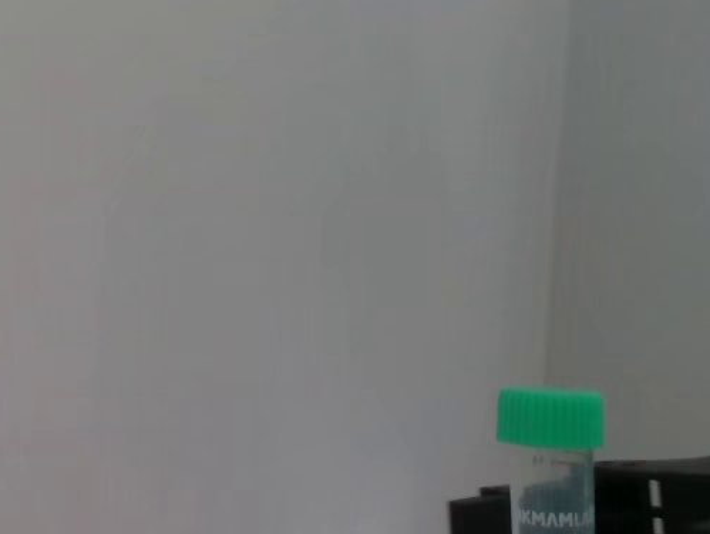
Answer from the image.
- What's the distance to the spot at (60, 168) from the camera position, in m? Answer in JSON.
- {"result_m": 0.387}
- Quick one: the spot at (23, 483) or the spot at (366, 190), which is farther out from the camera? Answer in JSON.
- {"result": "spot at (366, 190)"}
- what is distance of the spot at (433, 143) to the camera
Measure in m. Answer in JSON.
- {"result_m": 0.700}
- How far from the camera would you say the spot at (188, 53) is, in m? Answer in JSON.
- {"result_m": 0.452}
- distance camera the spot at (497, 198)
Measure in m. Answer in JSON.
- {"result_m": 0.820}
- How far do you reckon the spot at (60, 168) is from the spot at (366, 190), in m? Answer in JSON.
- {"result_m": 0.267}
- Depth reading at the spot at (421, 259), in m? Answer in JSON.
- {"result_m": 0.695}
